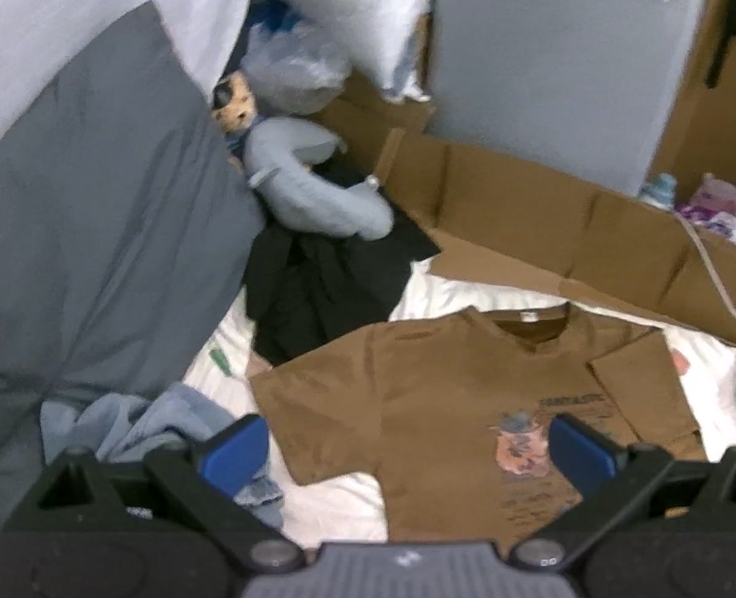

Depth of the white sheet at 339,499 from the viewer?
0.531 m
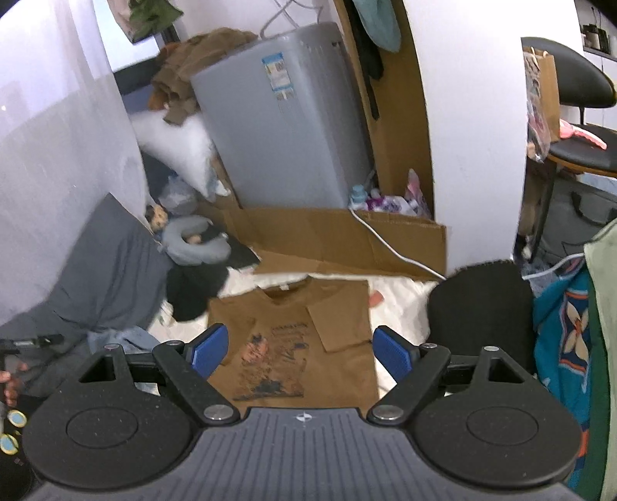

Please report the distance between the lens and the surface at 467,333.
0.577 m
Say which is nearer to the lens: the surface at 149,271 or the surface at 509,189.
the surface at 509,189
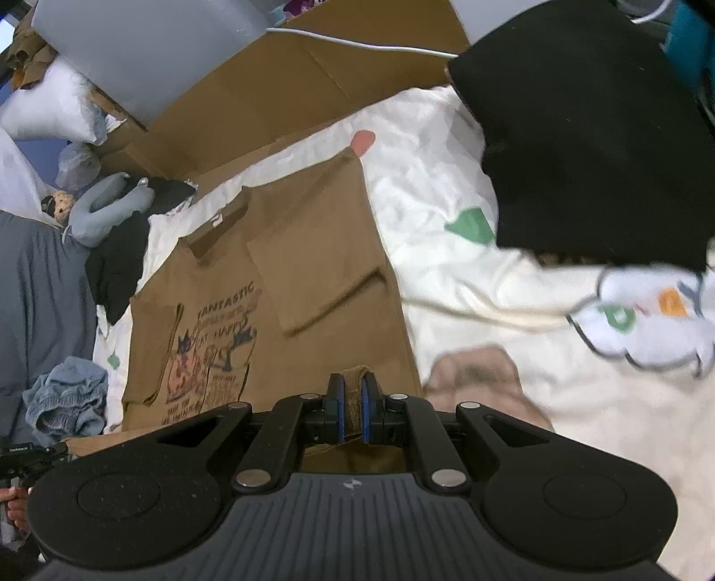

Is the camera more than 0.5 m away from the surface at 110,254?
yes
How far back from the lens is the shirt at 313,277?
0.384 m
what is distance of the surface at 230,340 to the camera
0.422 m
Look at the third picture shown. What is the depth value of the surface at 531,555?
0.034 m
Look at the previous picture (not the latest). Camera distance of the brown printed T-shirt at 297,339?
0.825 m
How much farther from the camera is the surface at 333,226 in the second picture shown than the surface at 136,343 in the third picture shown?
0.373 m
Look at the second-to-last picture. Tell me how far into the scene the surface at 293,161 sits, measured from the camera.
0.903 m
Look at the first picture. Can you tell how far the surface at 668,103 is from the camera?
0.578 m
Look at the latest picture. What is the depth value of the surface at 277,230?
0.451 m
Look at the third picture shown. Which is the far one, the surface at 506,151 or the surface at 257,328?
the surface at 257,328
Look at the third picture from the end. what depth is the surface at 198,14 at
0.541 m
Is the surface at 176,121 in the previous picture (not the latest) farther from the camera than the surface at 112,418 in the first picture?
yes
